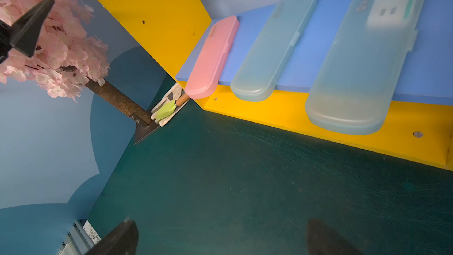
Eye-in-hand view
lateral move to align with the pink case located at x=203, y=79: Left by 3 centimetres.
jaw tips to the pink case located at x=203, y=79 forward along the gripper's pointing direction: 30 centimetres.
